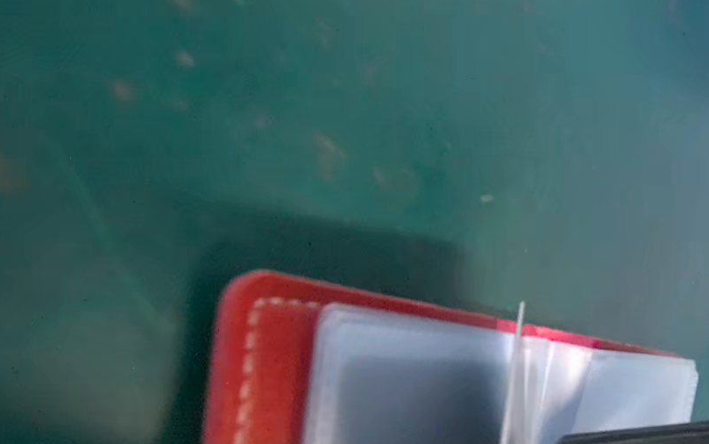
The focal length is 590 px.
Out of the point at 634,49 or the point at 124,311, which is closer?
the point at 124,311

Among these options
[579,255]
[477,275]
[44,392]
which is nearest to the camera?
[44,392]

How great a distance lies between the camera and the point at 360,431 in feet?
0.283

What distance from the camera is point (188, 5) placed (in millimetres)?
81

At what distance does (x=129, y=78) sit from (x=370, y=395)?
0.048 meters

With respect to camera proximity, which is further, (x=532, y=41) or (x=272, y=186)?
(x=532, y=41)

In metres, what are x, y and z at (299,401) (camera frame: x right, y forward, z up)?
(-0.007, 0.082, -0.023)

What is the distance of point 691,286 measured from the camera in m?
0.186

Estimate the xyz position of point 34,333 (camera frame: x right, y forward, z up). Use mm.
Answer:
(-32, 71, -12)

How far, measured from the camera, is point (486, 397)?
106 millimetres

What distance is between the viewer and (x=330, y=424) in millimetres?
83

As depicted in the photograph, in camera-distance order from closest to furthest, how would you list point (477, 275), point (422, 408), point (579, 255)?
point (422, 408) < point (477, 275) < point (579, 255)

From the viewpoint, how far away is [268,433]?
7.9 cm

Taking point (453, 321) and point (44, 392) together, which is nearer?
point (44, 392)

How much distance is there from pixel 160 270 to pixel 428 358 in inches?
1.61

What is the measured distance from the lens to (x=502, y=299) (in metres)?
0.120

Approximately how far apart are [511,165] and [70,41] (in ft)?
0.249

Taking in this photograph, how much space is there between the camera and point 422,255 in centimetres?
10.5

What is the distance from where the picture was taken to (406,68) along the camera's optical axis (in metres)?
0.101

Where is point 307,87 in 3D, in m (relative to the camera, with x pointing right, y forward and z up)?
(-0.005, 0.090, 0.017)

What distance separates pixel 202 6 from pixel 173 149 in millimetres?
16
